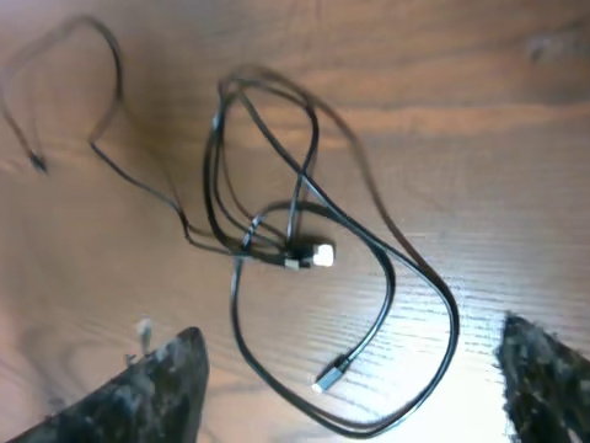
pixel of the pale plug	(321, 256)
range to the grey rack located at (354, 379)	no grey rack in view
